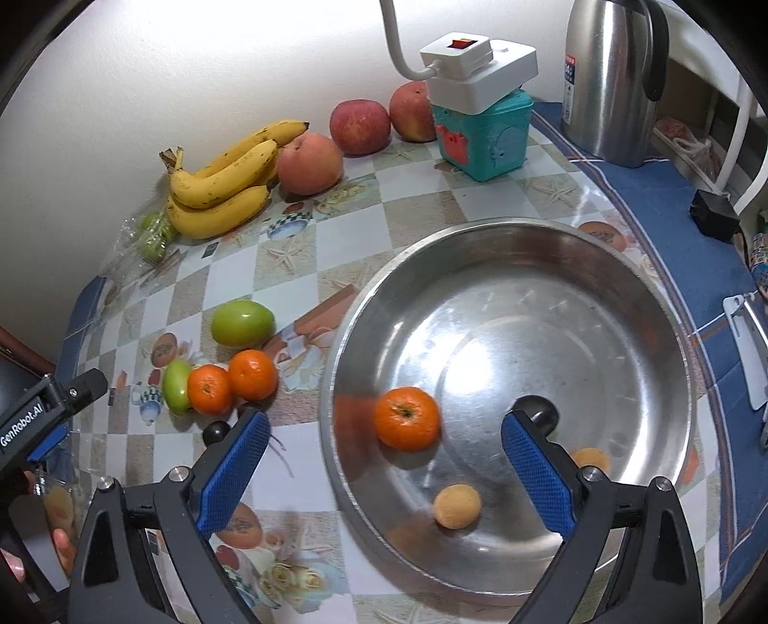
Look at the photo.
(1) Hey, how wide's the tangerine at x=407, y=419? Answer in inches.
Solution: Just about 1.4 inches.
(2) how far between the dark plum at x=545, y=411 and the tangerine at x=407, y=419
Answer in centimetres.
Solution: 7.5 centimetres
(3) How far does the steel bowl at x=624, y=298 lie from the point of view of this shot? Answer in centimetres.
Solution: About 15.1 centimetres.
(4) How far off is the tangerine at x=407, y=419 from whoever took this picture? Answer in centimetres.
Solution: Its depth is about 14.8 centimetres.
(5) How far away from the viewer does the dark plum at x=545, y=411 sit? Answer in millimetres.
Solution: It's roughly 135 millimetres from the lens.
